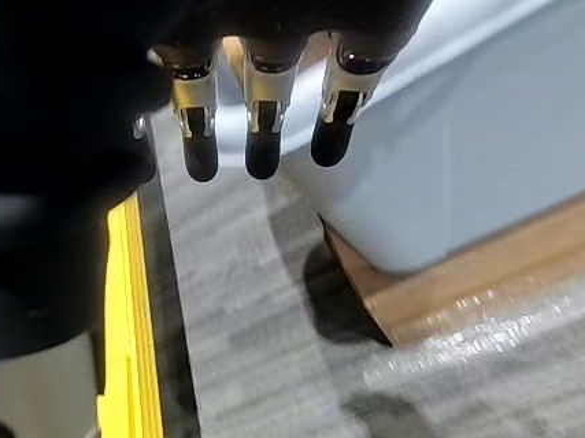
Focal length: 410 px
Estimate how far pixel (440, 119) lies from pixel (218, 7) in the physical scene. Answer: roughly 21.8 cm
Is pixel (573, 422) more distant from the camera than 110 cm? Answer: no
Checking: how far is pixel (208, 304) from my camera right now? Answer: roughly 75.9 cm
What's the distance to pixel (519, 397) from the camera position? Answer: roughly 51.8 cm
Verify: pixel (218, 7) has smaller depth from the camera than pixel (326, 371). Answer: yes
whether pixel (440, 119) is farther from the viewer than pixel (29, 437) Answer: yes
